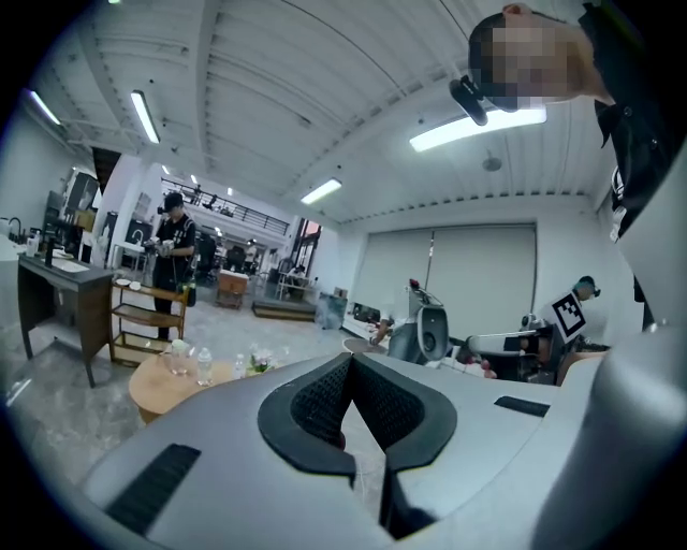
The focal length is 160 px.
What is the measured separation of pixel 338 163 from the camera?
84.87 inches

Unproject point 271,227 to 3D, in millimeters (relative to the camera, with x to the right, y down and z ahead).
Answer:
(-2689, -1628, 5376)

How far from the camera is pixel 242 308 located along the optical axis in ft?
10.610

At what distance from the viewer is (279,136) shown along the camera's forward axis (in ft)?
5.692

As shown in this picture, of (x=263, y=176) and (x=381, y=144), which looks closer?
(x=381, y=144)

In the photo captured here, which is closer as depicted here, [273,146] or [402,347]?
[402,347]

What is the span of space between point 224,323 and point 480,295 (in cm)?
403.2

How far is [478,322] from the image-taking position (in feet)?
6.488

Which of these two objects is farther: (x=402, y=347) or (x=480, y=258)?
(x=480, y=258)

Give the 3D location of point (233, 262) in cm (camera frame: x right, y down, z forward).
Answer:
(-287.8, -26.0, 365.3)

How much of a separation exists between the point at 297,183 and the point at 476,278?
354.6 cm

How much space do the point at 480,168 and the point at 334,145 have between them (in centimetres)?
189.2

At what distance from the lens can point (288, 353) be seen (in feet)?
6.563

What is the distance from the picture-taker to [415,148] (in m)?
1.235

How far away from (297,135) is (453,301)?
331.1 cm

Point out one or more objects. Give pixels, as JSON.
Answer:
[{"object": "table", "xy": [161, 387]}]

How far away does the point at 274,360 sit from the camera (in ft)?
2.713

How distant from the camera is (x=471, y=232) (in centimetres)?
227.9
